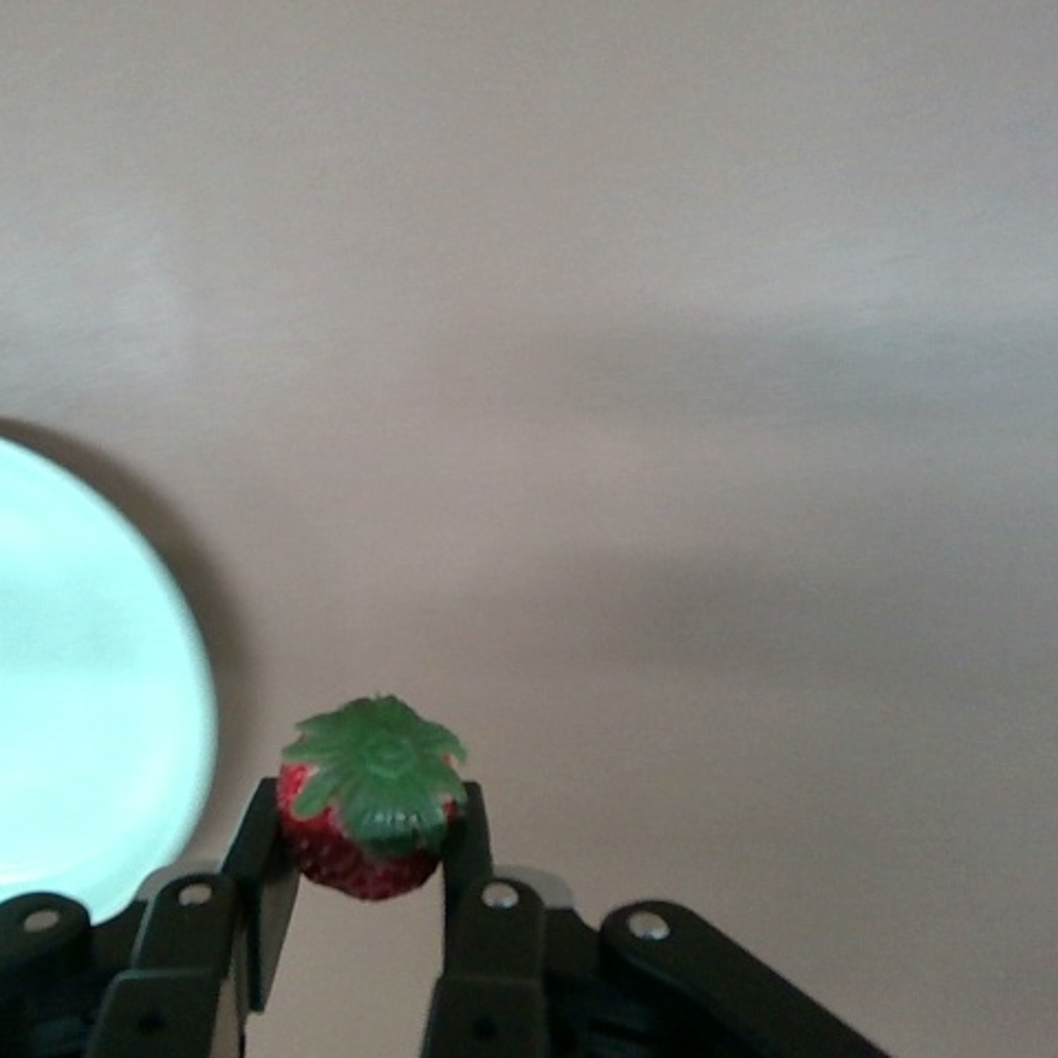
Input: How about the small red strawberry, does it exceed 2 in across? Yes or no?
Output: no
Input: What's the distance to the small red strawberry from the camera position, in inches? No need to be exact.
Output: Maybe 5 in.
